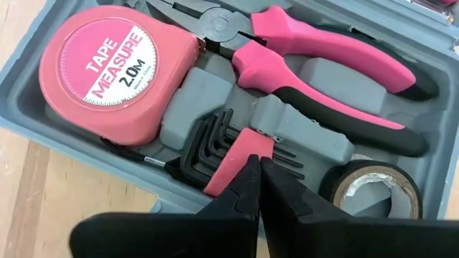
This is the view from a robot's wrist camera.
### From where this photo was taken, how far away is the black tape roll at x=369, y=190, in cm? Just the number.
10.3

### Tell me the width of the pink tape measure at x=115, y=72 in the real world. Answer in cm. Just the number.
5.5

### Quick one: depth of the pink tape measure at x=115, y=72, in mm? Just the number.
94

